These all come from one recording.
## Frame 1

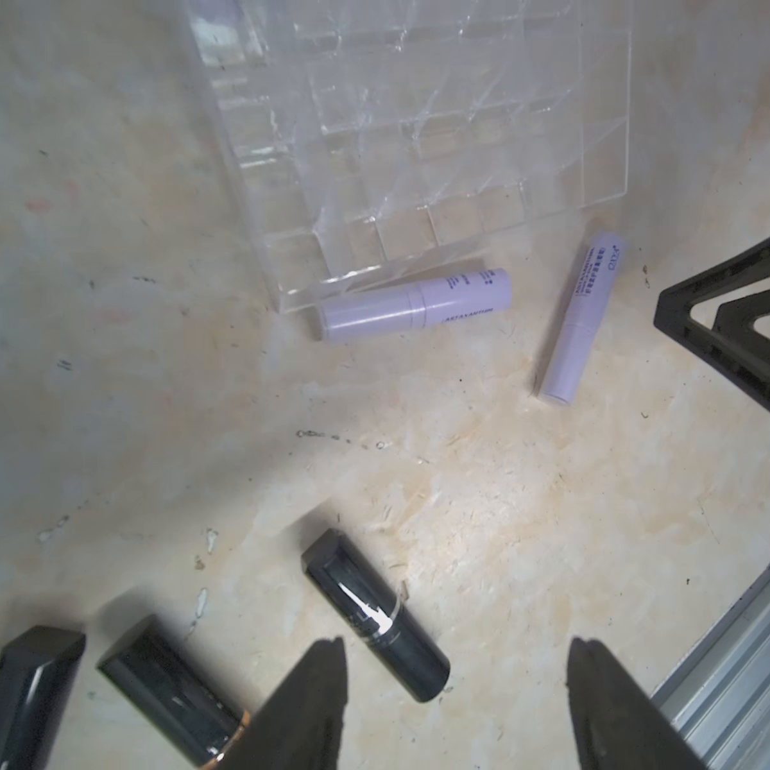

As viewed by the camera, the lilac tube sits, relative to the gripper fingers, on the right.
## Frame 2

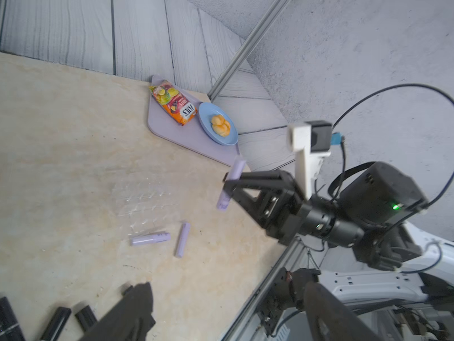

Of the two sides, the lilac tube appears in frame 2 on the left.
